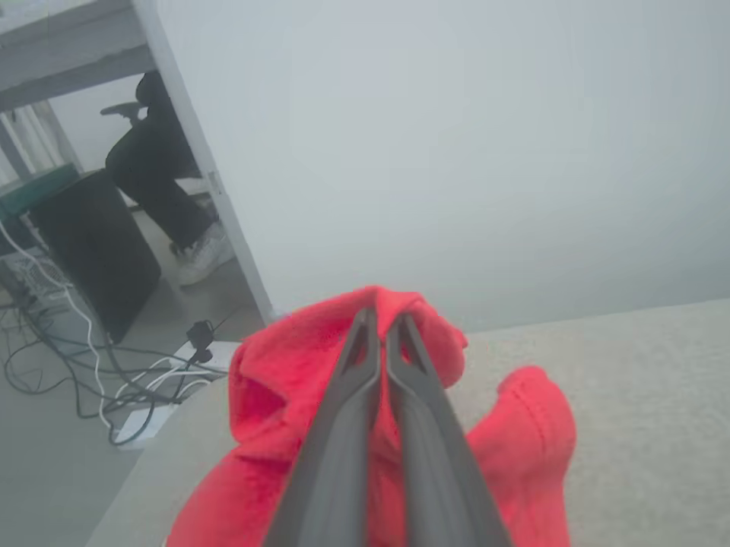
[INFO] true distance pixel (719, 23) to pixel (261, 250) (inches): 26.2
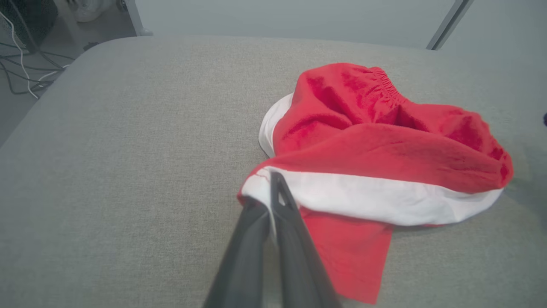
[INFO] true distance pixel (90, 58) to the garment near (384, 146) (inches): 16.5
